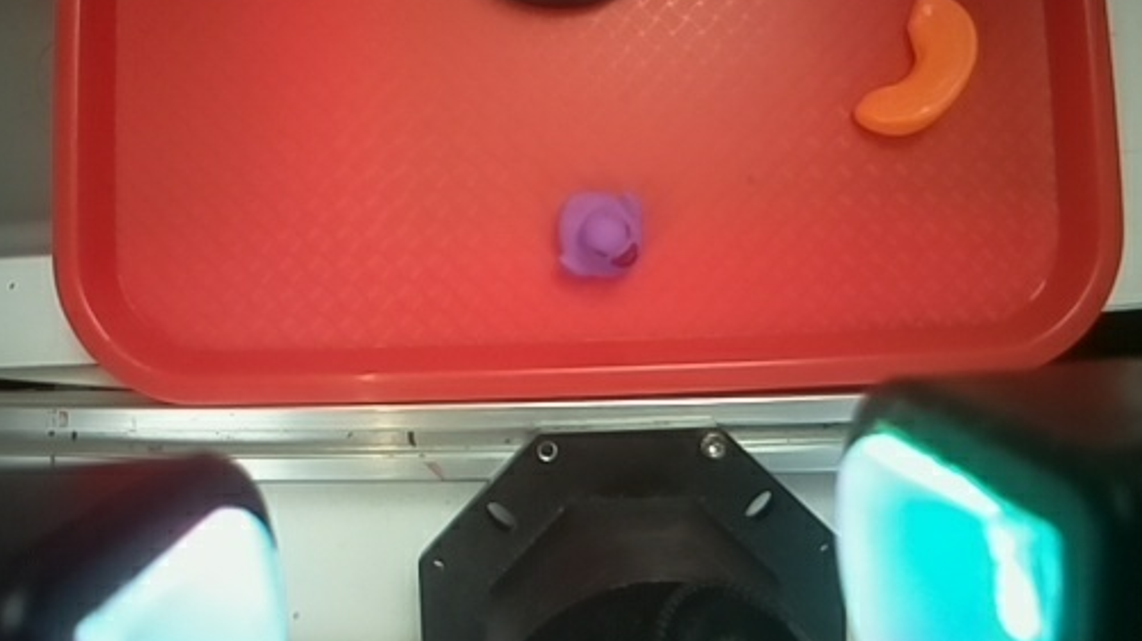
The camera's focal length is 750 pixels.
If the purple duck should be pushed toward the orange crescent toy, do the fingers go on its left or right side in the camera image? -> Left.
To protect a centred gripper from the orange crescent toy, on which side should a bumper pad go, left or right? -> Right.
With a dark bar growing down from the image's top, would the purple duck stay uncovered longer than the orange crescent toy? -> Yes.
